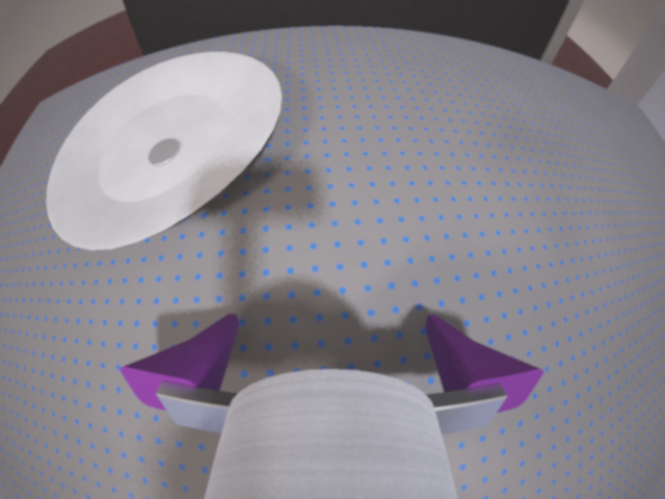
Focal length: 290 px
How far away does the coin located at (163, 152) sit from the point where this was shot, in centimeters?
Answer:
14.9 cm
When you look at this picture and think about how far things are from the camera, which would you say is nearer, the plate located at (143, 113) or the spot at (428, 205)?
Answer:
the spot at (428, 205)
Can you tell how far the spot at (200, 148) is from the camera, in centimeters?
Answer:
15.3 cm
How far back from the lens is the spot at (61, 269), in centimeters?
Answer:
12.2 cm
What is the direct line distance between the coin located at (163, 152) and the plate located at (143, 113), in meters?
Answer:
0.062 m
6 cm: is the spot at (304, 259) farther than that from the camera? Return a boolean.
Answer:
true
